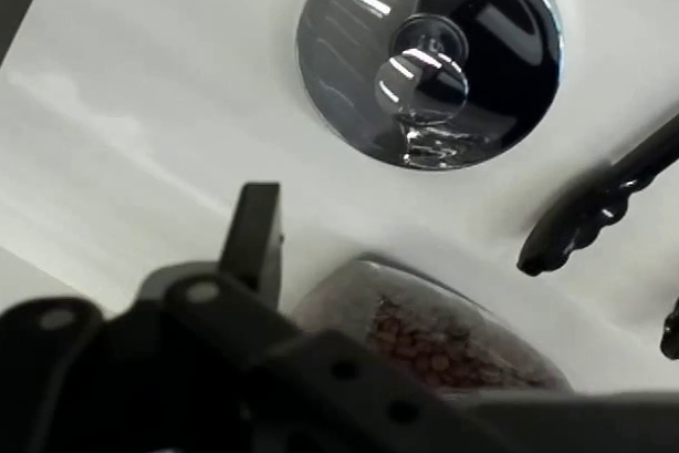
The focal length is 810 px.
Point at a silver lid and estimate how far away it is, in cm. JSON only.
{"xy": [428, 24], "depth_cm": 37.6}
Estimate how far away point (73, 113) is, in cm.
46.5
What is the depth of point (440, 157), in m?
0.419
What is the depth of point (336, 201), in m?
0.469
